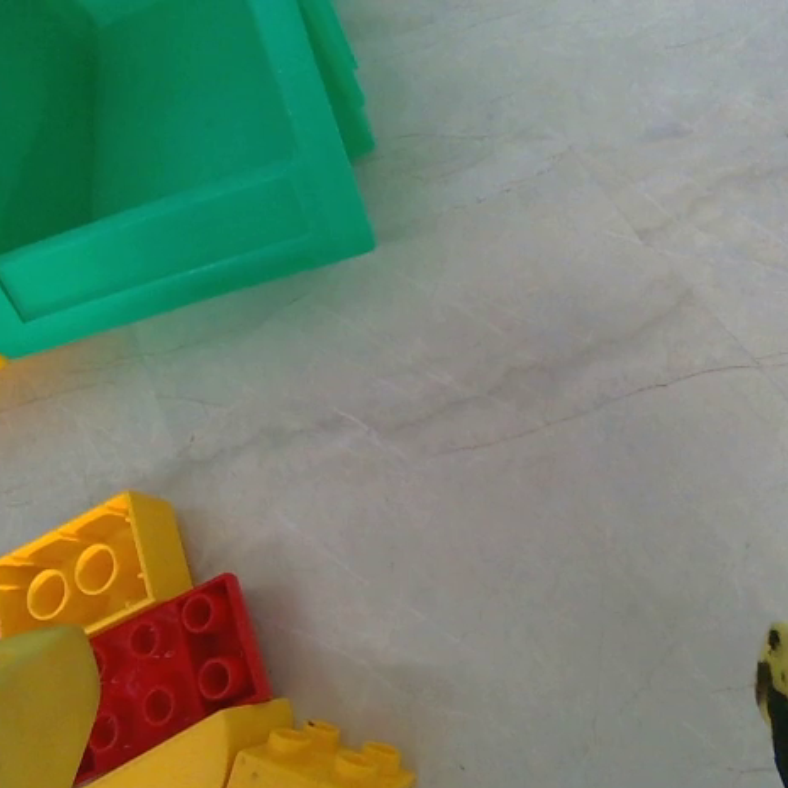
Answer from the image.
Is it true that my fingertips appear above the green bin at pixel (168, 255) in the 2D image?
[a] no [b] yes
a
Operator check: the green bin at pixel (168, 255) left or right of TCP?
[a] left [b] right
a
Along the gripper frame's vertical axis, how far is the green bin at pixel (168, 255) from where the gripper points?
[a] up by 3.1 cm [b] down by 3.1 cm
a
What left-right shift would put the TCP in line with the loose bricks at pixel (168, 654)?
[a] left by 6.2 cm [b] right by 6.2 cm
a
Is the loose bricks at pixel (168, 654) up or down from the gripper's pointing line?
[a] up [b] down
b
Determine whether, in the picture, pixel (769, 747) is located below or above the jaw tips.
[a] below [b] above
a
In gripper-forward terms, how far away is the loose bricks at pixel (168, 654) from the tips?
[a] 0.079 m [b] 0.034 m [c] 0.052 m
c
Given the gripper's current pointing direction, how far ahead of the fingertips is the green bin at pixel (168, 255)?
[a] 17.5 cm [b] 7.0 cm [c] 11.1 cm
c
